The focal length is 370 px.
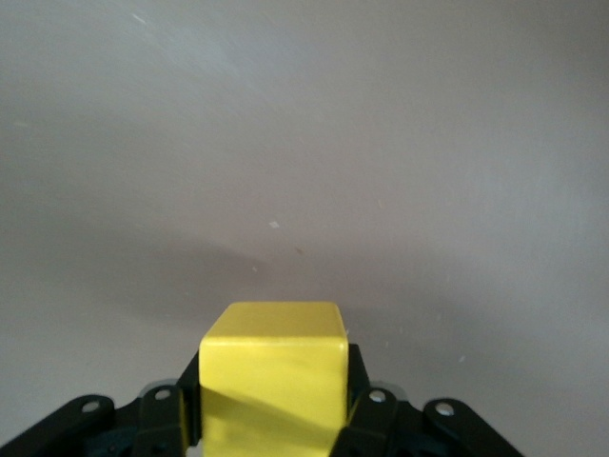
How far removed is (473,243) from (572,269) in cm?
6.8

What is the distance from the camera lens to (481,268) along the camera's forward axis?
237 mm

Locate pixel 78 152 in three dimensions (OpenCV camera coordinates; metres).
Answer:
(-0.141, -0.048, 0.225)

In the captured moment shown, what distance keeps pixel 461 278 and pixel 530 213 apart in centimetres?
5.8

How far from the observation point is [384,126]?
220 millimetres

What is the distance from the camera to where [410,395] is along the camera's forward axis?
0.838 ft

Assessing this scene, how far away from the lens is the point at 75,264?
0.24 m

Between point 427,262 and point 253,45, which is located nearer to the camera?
point 253,45

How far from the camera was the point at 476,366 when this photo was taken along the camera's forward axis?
25.0 centimetres

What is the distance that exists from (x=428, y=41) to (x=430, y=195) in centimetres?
9.0

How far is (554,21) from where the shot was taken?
8.20 inches

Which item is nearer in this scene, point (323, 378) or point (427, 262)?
point (323, 378)

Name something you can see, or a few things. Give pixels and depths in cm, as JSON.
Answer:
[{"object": "block", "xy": [273, 375], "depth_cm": 13.0}]

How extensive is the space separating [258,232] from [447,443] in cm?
16.2

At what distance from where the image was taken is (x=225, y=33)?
0.21 meters

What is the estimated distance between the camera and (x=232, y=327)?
143 mm

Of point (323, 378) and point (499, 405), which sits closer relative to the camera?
point (323, 378)

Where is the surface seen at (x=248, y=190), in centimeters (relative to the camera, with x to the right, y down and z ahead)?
(-3.6, -2.4, 22.9)
